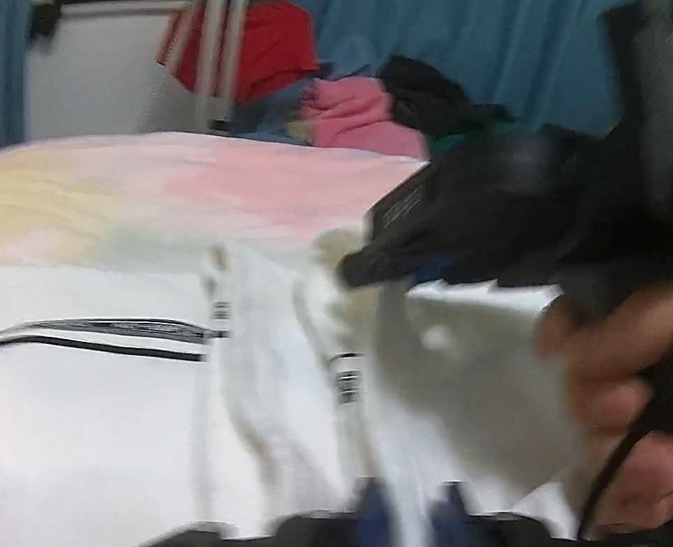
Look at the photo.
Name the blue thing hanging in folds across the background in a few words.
A blue curtain
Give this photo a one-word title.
Laundry
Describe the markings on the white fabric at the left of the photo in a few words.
Dark stripes
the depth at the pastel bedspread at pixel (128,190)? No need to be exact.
about 0.5 m
